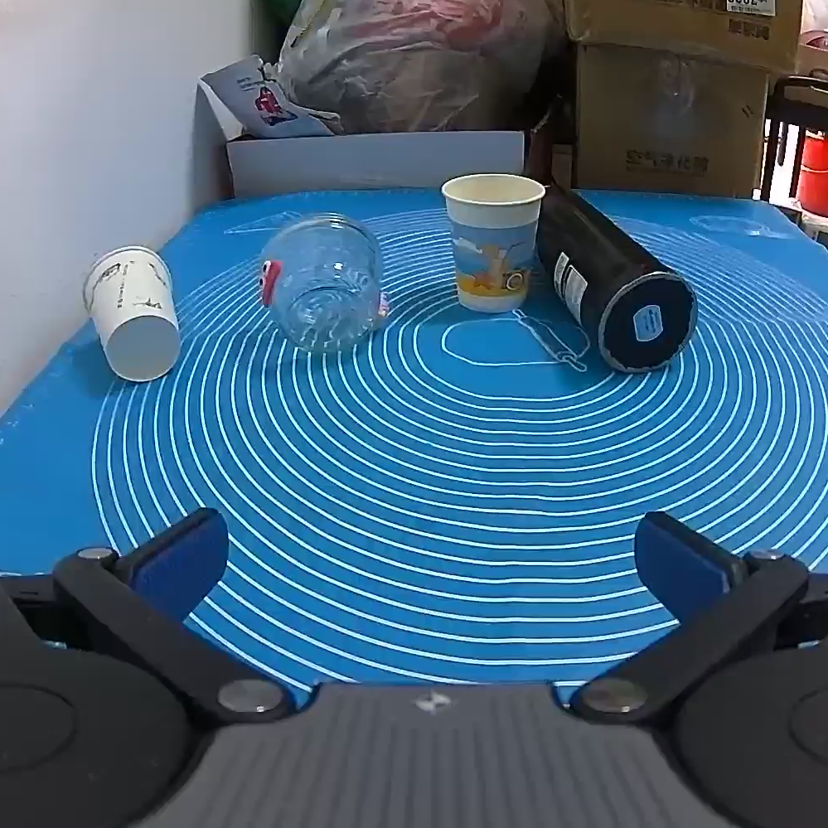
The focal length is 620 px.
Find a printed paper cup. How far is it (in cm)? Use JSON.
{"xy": [493, 239], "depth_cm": 40.3}
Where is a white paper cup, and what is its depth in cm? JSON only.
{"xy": [133, 312], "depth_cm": 34.8}
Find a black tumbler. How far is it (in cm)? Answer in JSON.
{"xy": [616, 279], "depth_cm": 34.3}
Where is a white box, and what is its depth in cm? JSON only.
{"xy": [375, 159], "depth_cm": 68.0}
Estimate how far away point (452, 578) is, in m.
0.25
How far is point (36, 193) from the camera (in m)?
0.40
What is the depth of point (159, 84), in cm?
56.1
